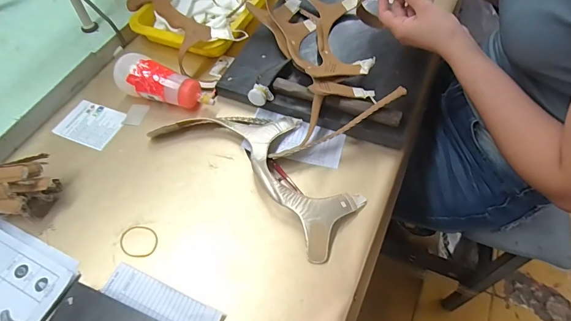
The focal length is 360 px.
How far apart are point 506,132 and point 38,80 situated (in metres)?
0.68

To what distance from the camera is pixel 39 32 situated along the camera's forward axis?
661 mm

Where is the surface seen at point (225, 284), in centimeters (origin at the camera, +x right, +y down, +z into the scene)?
(-7.0, 14.4, 42.1)

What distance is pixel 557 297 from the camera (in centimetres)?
105.9

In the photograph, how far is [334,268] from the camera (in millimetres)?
429

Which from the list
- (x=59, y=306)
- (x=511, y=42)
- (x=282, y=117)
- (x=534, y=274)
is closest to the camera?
(x=59, y=306)

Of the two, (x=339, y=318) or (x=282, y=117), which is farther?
(x=282, y=117)

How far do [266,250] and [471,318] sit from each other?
2.920ft

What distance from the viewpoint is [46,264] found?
0.44 metres

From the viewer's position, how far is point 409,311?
41.59 inches

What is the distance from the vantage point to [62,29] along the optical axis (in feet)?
2.17

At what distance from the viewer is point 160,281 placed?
0.42 metres

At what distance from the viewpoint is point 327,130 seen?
54.2 cm

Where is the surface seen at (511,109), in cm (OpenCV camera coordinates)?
(26.3, -5.9, 42.2)

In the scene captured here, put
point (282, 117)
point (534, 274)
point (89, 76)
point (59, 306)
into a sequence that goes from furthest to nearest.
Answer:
point (534, 274), point (89, 76), point (282, 117), point (59, 306)

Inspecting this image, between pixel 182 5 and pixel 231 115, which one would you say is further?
pixel 182 5

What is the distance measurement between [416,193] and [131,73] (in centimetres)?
50.6

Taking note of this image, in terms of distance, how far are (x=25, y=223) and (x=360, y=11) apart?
54.6cm

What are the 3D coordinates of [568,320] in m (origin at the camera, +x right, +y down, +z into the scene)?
(0.804, 0.453, 1.031)

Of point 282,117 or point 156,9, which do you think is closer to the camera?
point 282,117

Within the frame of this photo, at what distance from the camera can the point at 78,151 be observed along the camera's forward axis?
0.54 m

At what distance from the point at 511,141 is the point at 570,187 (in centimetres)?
7.6

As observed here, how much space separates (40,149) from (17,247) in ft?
0.51
